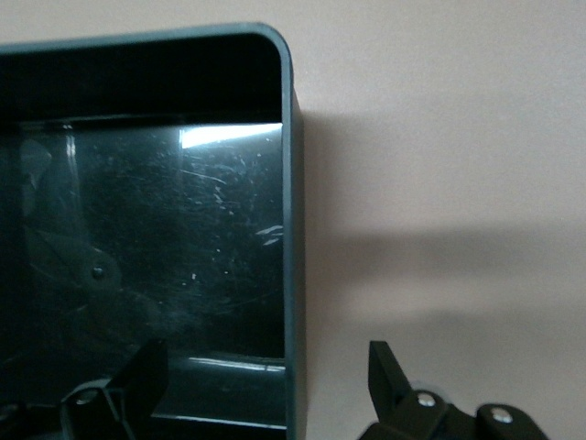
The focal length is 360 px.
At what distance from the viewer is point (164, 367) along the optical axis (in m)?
0.149

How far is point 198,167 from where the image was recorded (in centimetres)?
23.6

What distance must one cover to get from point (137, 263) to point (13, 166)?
11.9 centimetres

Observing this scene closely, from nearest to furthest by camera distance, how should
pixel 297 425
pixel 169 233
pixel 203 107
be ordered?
pixel 297 425, pixel 203 107, pixel 169 233

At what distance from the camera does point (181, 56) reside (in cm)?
14.5

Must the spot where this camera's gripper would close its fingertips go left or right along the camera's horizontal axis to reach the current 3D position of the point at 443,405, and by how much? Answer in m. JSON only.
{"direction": "right", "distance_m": 0.054}

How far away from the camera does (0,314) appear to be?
0.896 feet

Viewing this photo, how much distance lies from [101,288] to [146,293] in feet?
0.118

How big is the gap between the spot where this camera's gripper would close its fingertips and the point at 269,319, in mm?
75

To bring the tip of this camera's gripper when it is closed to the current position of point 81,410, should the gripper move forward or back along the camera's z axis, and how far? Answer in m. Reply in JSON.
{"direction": "back", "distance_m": 0.063}

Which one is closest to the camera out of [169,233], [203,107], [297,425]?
[297,425]

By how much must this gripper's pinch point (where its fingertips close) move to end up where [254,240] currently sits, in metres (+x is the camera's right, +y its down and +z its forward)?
(-0.016, -0.047, 0.071)

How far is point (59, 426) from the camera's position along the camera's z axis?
3.79 inches

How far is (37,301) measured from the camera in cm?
26.7

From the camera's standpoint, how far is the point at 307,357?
233 millimetres

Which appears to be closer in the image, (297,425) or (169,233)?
(297,425)

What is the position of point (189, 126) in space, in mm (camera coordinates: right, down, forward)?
(-70, -63, 234)

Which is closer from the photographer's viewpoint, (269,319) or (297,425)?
(297,425)

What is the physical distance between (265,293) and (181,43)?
15.7 centimetres

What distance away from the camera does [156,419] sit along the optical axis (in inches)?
9.17

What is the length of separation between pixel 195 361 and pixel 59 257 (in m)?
0.127

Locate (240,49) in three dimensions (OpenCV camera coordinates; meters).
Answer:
(-0.022, -0.068, 0.139)

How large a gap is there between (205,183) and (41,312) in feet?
0.545

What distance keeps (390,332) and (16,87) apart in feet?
0.826

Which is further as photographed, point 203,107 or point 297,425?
point 203,107

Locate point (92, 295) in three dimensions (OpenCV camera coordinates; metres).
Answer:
(-0.150, 0.055, 0.259)

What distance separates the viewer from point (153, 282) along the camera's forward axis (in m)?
0.250
